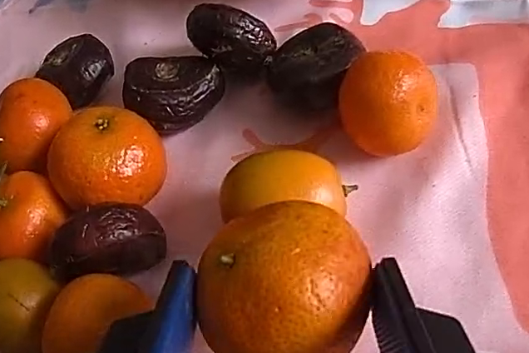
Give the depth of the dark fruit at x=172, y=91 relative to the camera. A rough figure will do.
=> Approx. 20 centimetres
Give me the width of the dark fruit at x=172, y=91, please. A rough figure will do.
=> Approx. 4 centimetres
